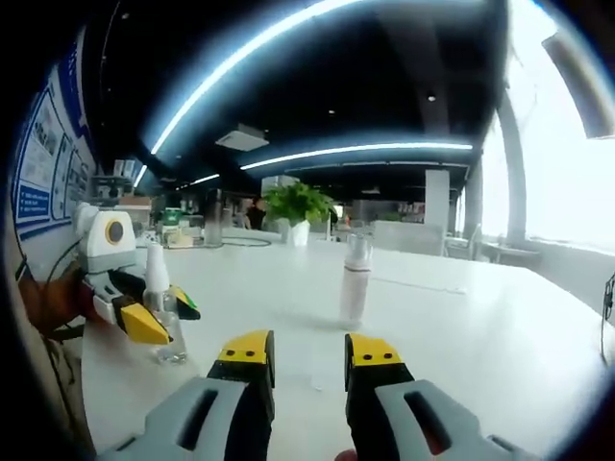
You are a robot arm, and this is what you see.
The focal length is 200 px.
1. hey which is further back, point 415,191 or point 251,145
Looking at point 415,191 and point 251,145, the one further back is point 415,191.
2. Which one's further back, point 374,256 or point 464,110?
Comparing point 464,110 and point 374,256, the more distant object is point 464,110.
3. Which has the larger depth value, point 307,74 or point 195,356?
Given point 307,74 and point 195,356, the farther one from the lens is point 307,74.
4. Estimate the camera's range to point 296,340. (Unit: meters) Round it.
Seen from the camera, point 296,340 lies at a depth of 0.2 metres.
